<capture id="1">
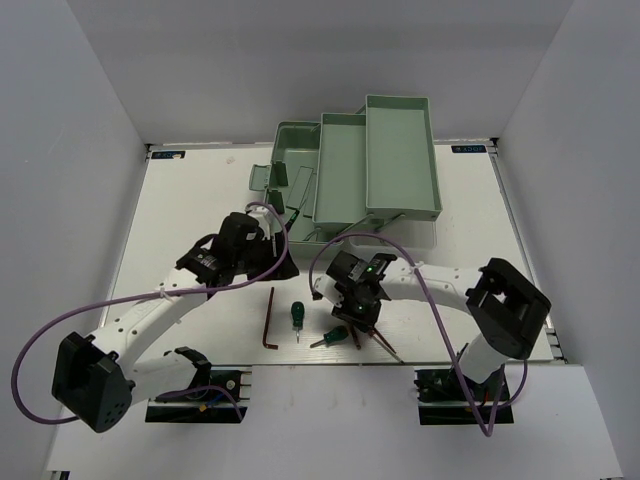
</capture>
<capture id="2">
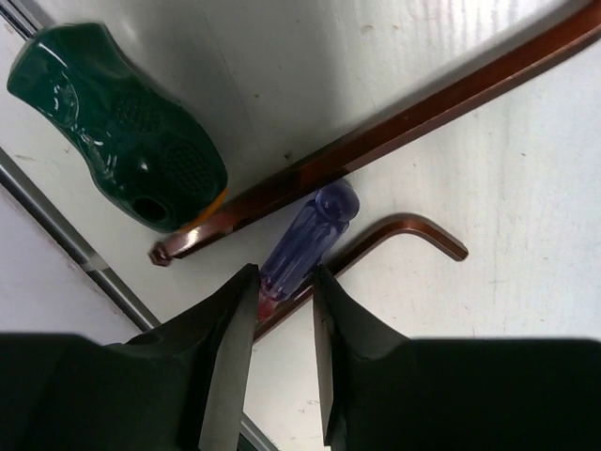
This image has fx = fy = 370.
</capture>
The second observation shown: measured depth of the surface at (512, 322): 16.8 centimeters.
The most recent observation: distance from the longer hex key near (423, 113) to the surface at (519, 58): 2.7 centimeters.
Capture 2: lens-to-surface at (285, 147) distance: 12.2 centimeters.
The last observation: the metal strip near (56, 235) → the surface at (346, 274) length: 12.7 centimeters.
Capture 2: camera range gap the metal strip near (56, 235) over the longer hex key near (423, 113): 5.1 centimeters.
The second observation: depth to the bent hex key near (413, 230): 13.4 centimeters.
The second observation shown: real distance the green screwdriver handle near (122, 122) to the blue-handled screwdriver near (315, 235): 6.9 centimeters.
